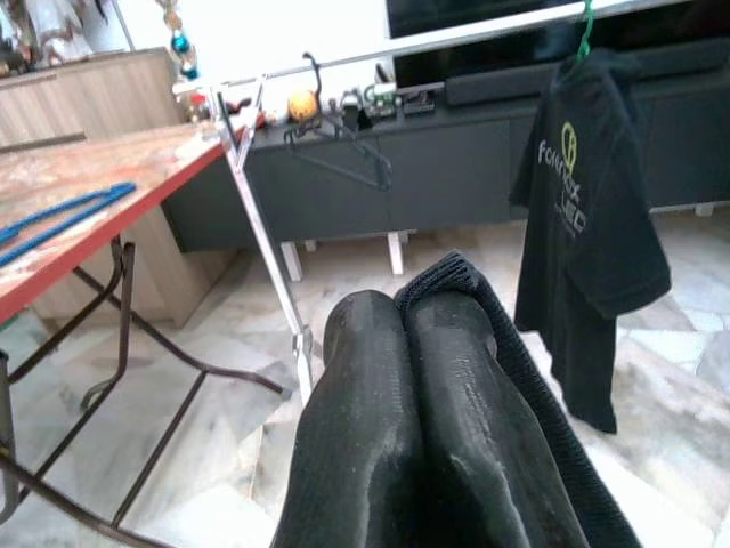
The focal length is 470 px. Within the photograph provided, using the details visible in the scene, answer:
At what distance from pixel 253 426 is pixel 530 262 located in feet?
2.580

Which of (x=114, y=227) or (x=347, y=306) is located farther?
(x=114, y=227)

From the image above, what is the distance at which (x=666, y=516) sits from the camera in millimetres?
838

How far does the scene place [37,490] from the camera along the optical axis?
0.799 meters

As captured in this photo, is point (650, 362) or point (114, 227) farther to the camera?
point (650, 362)

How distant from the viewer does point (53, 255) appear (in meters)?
0.476

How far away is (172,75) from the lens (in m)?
1.676

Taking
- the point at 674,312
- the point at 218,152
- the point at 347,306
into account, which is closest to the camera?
the point at 347,306

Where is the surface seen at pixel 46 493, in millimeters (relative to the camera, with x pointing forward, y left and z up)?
(805, 562, -387)

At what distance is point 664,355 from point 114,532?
49.88 inches

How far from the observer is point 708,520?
2.704 ft

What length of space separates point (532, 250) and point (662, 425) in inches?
19.05

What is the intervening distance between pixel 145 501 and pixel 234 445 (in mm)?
219

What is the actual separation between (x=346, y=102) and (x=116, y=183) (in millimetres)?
1084

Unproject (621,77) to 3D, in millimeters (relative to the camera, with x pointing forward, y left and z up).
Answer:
(567, -312, 240)

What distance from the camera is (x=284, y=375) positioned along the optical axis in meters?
1.330

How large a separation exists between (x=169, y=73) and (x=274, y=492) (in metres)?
1.450

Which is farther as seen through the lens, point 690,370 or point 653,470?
point 690,370

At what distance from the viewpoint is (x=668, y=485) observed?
87.9 centimetres

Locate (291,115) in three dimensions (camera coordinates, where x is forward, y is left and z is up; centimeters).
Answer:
(164.7, 27.3, 55.5)

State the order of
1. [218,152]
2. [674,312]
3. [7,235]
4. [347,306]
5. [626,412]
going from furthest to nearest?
1. [674,312]
2. [626,412]
3. [218,152]
4. [7,235]
5. [347,306]

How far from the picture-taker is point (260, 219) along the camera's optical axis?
2.762ft

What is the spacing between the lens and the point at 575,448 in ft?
0.300
